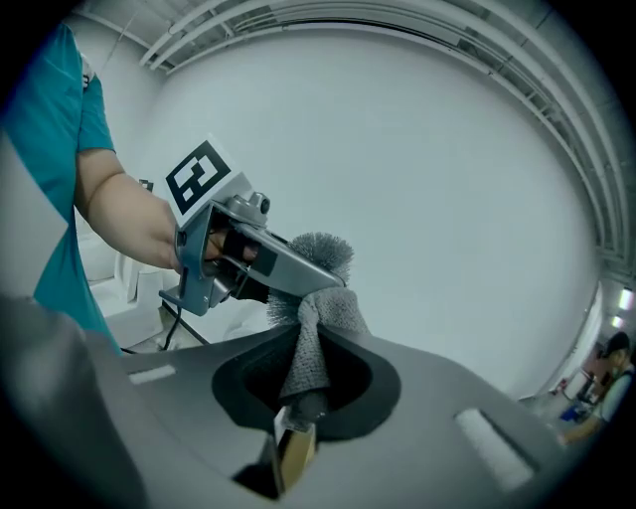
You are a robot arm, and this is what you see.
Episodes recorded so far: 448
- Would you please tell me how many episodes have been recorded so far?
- 448 episodes
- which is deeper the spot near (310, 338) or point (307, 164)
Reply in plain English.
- My answer is point (307, 164).
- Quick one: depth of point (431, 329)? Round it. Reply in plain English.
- I'd estimate 57 centimeters.
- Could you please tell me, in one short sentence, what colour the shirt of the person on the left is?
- The shirt is teal blue.
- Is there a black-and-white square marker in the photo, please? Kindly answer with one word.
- Yes
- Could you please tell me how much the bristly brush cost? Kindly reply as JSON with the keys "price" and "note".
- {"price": null, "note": "The photo can't show what the brush cost, so I can't tell."}
